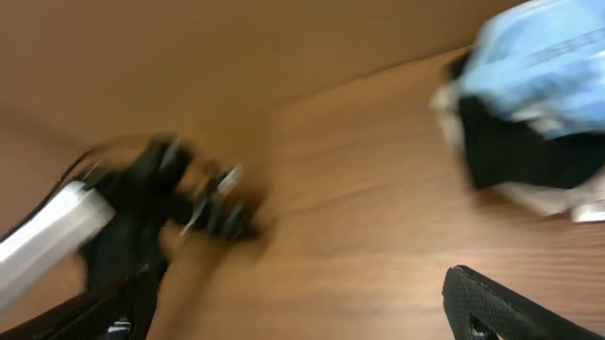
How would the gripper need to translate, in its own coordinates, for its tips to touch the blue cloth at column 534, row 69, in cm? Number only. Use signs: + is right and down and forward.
(24.0, -3.5, 25.7)
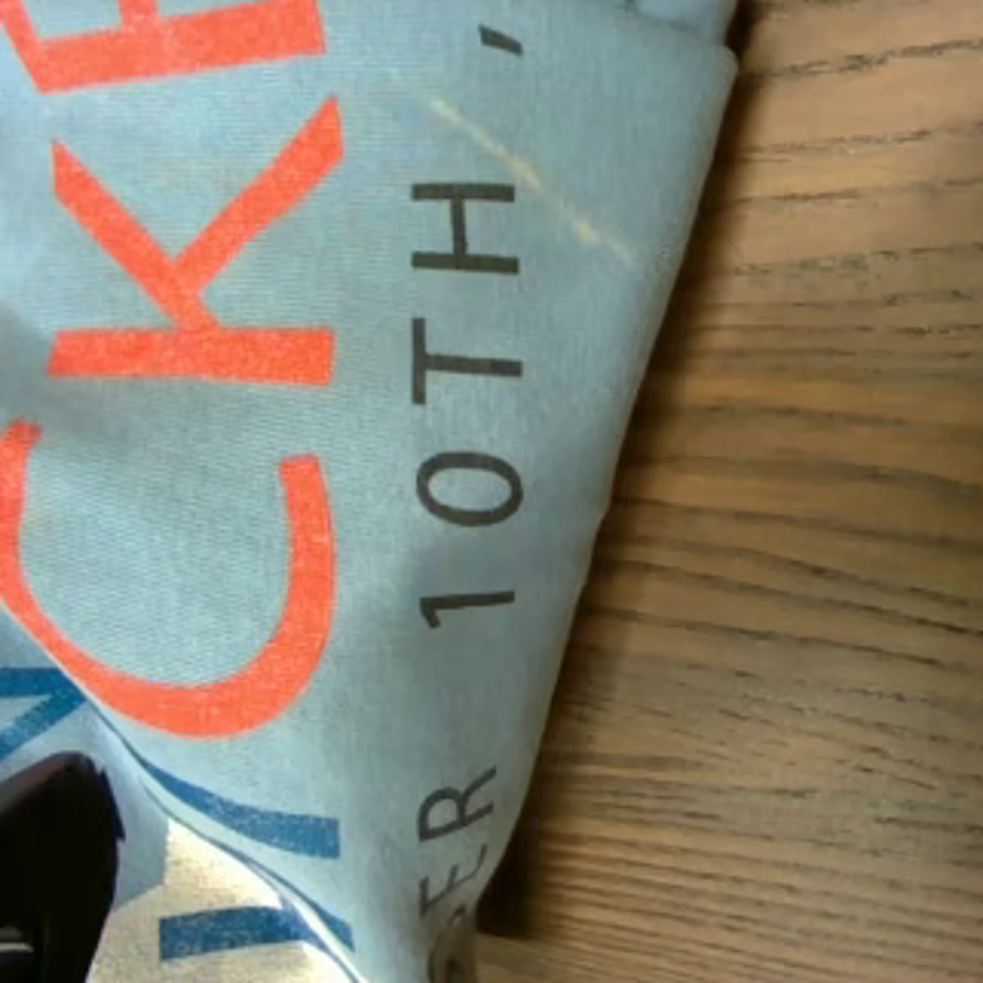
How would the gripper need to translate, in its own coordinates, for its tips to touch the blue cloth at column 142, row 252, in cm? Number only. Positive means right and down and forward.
(-7.2, -3.2, 8.9)
